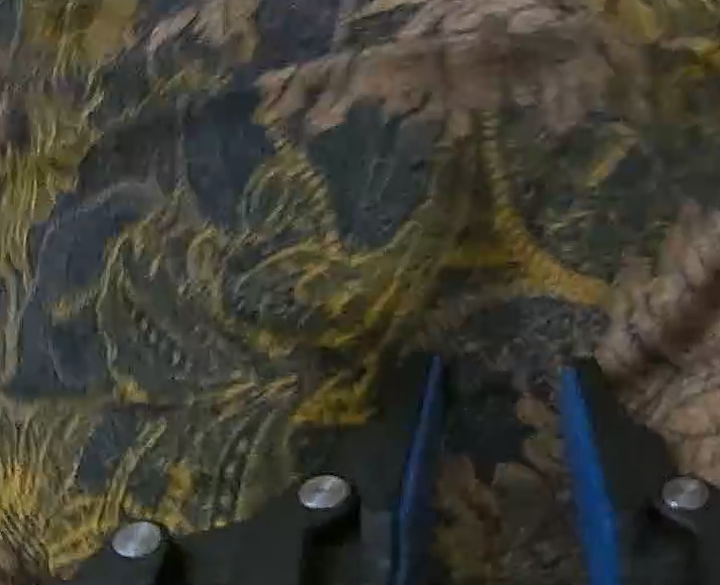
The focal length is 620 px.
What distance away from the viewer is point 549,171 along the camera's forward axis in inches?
4.75

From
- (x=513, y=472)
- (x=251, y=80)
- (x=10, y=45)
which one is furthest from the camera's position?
(x=10, y=45)

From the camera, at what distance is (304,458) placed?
0.118 metres

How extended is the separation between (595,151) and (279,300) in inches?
2.91

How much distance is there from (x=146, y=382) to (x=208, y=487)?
3.2cm

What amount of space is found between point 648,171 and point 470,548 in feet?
0.270

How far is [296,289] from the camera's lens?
0.430 ft

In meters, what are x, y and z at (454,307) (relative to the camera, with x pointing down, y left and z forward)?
(0.003, -0.018, 0.120)

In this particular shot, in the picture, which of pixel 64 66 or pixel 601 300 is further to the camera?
pixel 64 66

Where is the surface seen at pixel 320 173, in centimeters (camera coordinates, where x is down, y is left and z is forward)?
(-2.7, 0.9, 13.9)

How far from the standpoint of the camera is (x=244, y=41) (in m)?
0.177

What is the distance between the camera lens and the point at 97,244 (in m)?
0.166

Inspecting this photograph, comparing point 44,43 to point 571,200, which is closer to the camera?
point 571,200

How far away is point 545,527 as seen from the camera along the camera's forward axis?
0.323 ft

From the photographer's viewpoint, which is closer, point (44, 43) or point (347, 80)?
point (347, 80)

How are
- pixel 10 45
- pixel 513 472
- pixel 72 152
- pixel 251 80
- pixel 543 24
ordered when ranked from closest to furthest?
pixel 513 472, pixel 543 24, pixel 251 80, pixel 72 152, pixel 10 45

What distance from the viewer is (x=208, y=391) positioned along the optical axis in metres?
0.132

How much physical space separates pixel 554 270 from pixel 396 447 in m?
0.050

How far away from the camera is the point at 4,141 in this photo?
0.219 m

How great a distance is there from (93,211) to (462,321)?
0.118 m

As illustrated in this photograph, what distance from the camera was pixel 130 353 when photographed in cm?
14.5

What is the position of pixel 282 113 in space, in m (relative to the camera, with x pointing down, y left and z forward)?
(-0.044, 0.020, 0.150)

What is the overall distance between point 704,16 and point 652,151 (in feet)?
0.138
